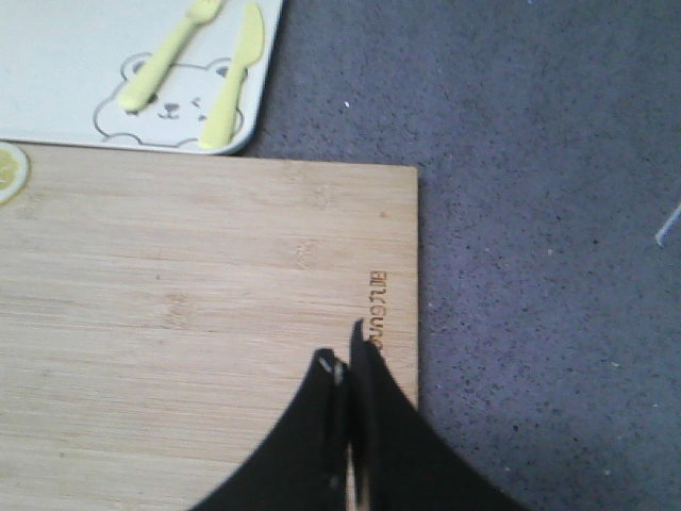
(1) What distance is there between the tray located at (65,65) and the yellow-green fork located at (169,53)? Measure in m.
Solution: Roughly 0.089 meters in a straight line.
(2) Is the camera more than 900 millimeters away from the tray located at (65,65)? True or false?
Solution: False.
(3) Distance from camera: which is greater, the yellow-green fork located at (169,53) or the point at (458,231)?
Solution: My answer is the yellow-green fork located at (169,53).
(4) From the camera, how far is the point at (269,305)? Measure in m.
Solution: It's about 0.311 meters away.
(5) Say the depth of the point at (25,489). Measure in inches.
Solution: 10.3 inches or so.
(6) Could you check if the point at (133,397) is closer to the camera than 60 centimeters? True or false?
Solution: True.
